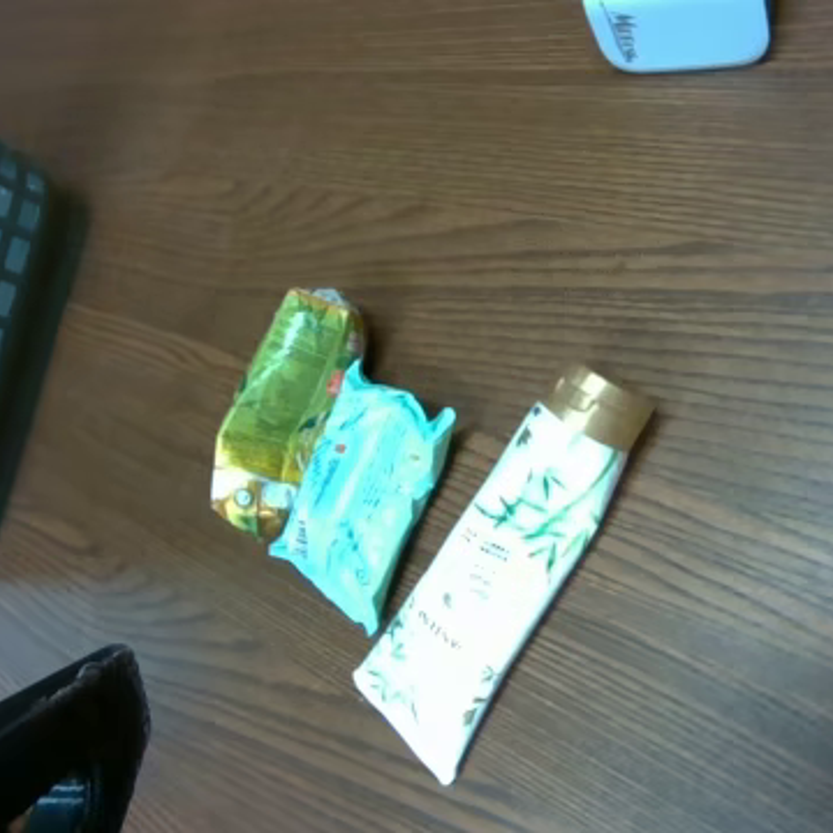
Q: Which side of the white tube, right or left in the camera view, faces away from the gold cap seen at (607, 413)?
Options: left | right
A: left
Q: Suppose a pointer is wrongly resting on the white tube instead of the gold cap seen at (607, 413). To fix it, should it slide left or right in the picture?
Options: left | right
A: right
